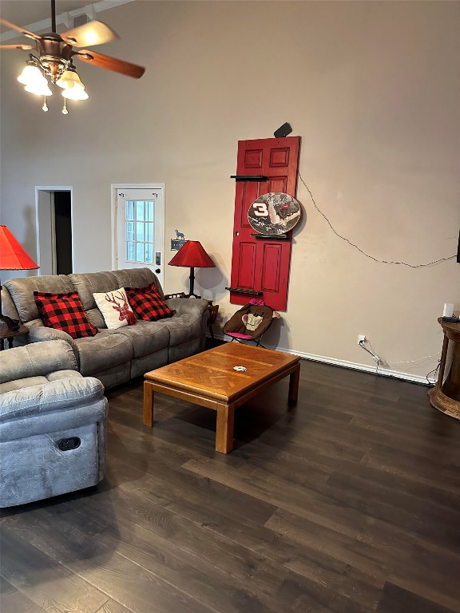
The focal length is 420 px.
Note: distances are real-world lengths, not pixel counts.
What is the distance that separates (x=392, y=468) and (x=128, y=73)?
3.38 m

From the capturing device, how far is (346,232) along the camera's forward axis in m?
4.58

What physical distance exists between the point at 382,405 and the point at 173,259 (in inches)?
115

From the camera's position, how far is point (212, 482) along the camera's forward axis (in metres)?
2.47

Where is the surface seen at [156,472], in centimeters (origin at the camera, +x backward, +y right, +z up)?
(-254, -44, -100)

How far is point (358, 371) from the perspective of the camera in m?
4.62

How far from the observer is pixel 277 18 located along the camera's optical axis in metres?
4.68

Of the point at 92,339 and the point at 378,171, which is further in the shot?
the point at 378,171

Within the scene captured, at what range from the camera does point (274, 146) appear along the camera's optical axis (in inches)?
192

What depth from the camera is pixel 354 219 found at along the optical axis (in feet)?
14.8

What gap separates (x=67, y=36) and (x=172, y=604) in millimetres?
3337

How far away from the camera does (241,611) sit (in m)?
1.64

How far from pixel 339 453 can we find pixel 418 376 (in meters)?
1.93

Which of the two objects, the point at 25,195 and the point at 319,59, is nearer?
the point at 319,59

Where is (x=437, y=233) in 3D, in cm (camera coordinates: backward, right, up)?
(-413, 202, 71)

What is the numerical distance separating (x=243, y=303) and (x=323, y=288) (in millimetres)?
1060

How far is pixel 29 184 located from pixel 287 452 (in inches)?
256

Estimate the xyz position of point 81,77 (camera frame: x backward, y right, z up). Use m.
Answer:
(-6.35, -2.22, 3.44)

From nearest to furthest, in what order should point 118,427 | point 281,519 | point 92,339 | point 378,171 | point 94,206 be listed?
point 281,519 < point 118,427 < point 92,339 < point 378,171 < point 94,206

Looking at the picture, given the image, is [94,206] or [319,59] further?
[94,206]

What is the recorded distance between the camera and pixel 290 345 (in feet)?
16.7

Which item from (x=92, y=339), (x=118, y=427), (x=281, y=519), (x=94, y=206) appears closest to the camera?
(x=281, y=519)

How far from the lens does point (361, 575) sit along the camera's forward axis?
184cm
